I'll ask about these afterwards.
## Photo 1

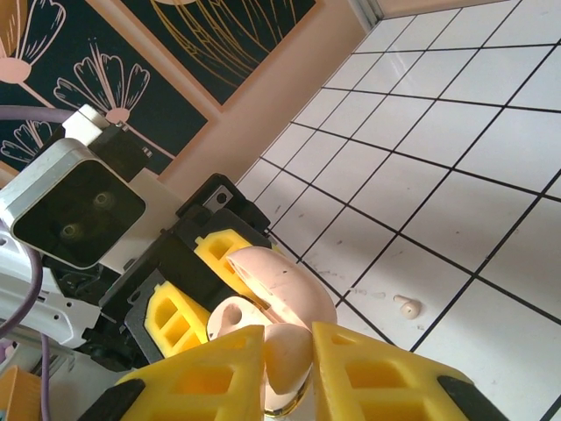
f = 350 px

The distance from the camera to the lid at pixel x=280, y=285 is 11.7 cm.
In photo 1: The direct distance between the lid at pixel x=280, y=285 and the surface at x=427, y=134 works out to 42.1 cm.
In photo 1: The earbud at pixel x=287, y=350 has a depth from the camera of 9.1 cm.
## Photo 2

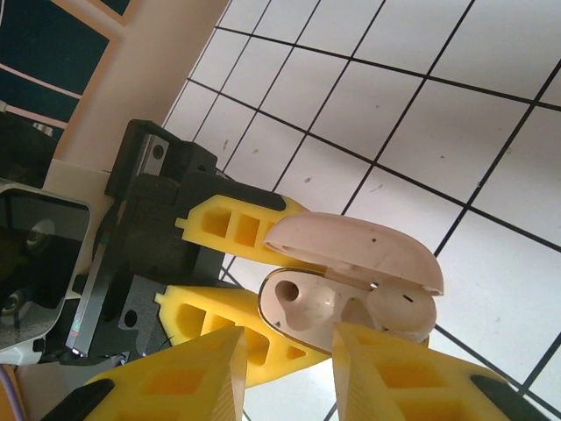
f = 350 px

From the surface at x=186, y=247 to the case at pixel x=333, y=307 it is 7.5 cm.
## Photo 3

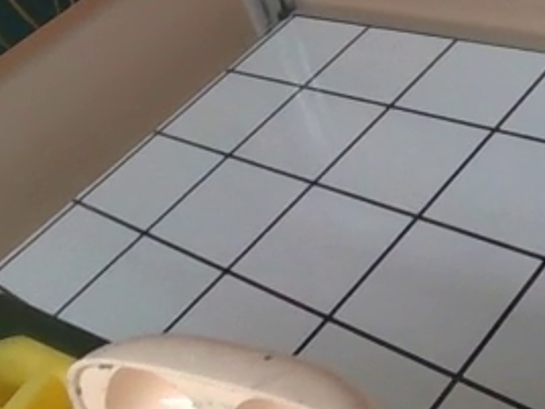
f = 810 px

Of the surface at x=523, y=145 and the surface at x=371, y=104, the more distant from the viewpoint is the surface at x=371, y=104.
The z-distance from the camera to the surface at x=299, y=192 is 61.8 cm.
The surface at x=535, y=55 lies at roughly 64.7 cm from the camera.
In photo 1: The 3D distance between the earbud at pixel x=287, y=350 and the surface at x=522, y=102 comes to 44.6 cm.
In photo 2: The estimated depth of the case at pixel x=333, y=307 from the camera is 10.7 cm.
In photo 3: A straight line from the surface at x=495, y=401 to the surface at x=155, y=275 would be 27.9 cm long.
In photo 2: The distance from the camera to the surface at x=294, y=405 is 34.3 cm.
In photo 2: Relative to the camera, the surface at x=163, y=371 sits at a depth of 7.0 cm.
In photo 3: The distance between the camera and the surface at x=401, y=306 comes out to 49.5 cm.
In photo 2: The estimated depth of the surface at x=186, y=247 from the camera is 15.3 cm.
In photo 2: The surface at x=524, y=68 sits 29.5 cm from the camera.
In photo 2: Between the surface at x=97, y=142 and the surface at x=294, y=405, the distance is 55.5 cm.
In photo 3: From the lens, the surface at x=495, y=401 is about 42.1 cm away.
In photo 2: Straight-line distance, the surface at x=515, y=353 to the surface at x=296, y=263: 23.0 cm.
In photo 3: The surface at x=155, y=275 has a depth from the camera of 60.1 cm.
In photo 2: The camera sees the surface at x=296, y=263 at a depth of 11.9 cm.
